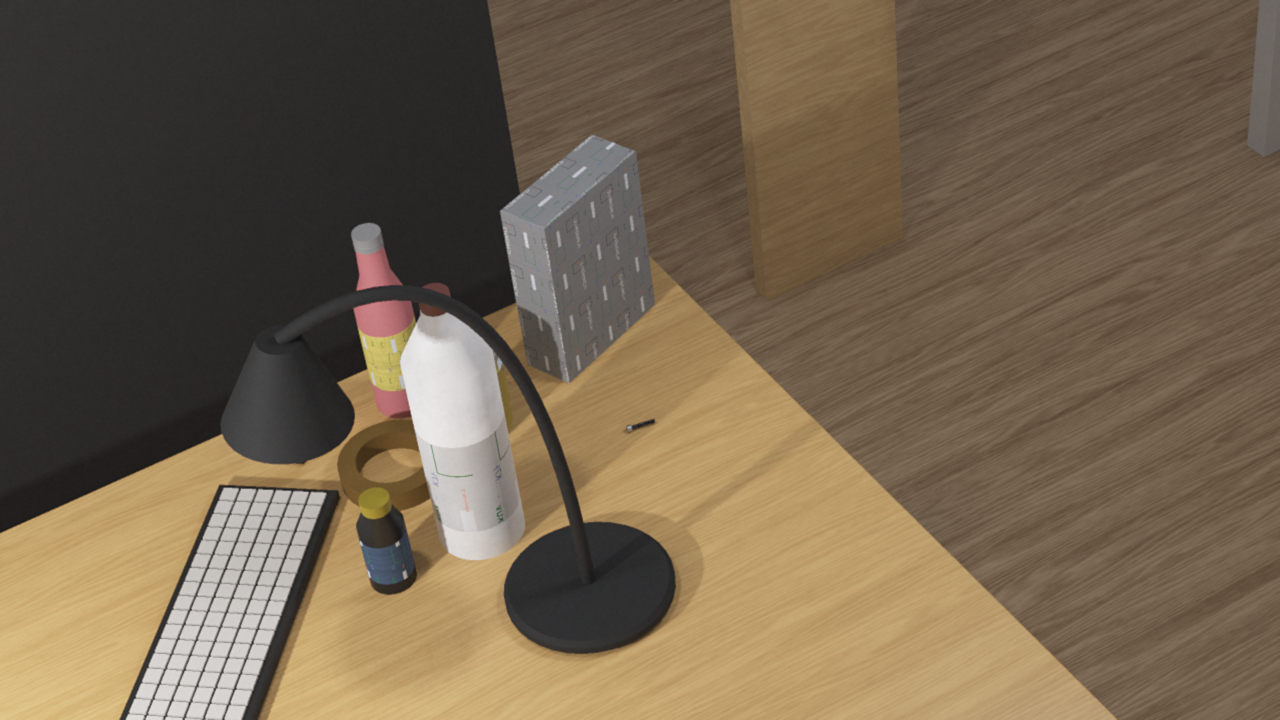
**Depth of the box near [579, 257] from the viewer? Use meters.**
2.46m.

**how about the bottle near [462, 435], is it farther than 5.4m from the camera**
No.

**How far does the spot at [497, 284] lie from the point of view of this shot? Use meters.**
3.10m.

